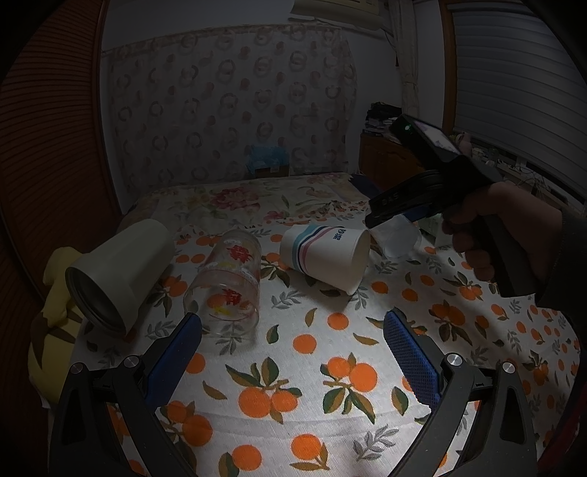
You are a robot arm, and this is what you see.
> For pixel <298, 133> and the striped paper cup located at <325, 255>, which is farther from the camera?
That would be pixel <298, 133>.
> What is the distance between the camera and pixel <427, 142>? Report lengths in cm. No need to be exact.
Pixel <427, 142> sits about 17 cm away.
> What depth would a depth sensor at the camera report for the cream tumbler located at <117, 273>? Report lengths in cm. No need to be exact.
Roughly 16 cm.
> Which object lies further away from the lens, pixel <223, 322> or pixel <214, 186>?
Farther: pixel <214, 186>
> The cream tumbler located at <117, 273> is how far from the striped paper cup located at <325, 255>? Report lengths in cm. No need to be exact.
Best guess: 20 cm.
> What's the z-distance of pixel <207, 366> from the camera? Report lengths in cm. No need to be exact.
Pixel <207, 366> sits about 17 cm away.
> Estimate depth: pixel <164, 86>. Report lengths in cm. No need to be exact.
I'd estimate 132 cm.
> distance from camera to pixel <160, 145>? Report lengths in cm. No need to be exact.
Depth: 162 cm.
